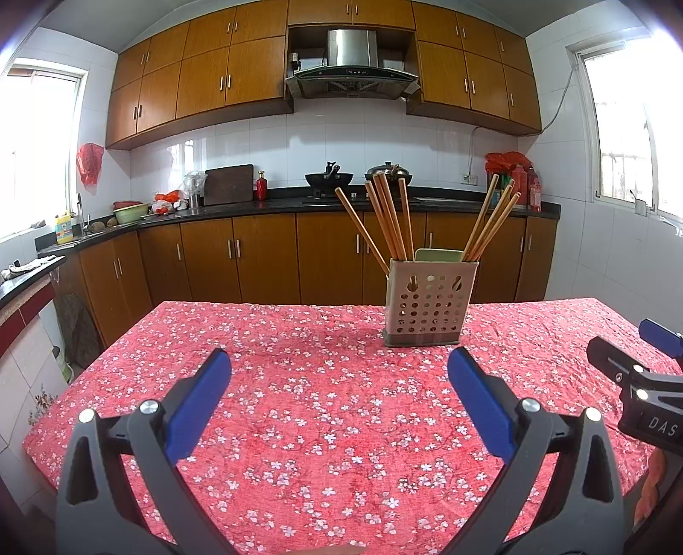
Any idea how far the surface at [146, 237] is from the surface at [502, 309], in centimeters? 192.6 cm.
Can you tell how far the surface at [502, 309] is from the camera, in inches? 19.6 in.
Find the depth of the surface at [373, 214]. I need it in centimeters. 144.0 cm.
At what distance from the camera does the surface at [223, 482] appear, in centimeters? 17.1 cm.
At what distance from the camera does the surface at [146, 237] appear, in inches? 55.0 in.
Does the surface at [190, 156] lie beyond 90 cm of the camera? Yes.
